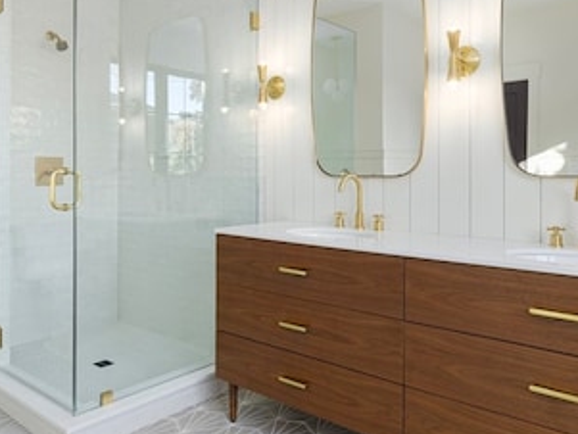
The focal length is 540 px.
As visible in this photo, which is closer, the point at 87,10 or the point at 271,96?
the point at 87,10

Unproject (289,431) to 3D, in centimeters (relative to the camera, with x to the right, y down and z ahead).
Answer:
(-1, 87, 228)

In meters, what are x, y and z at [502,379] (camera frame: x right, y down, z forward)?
(0.58, 0.44, 1.57)

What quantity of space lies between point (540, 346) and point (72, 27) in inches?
80.1

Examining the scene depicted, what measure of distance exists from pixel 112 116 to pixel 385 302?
142 centimetres

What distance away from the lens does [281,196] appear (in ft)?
8.89

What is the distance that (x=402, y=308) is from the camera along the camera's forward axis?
5.71ft

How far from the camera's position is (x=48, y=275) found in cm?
239

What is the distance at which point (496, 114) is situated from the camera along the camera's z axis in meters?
2.03

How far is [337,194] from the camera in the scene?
250 centimetres

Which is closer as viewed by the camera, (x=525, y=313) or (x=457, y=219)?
(x=525, y=313)

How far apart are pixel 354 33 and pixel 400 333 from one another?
1.35 meters

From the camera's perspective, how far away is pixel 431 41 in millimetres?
2172

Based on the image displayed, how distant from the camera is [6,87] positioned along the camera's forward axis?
2.46 metres

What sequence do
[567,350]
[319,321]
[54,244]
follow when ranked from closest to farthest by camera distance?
[567,350] < [319,321] < [54,244]

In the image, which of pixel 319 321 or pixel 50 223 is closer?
pixel 319 321

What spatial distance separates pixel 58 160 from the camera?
224 cm

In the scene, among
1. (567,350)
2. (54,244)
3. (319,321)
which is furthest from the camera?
(54,244)

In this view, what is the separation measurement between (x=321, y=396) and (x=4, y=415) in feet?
4.56

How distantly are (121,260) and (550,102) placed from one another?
1906mm

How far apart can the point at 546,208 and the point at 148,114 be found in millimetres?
1704

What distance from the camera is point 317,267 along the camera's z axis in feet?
6.34

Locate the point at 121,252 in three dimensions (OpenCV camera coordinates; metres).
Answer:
(-0.80, 0.16, 2.52)
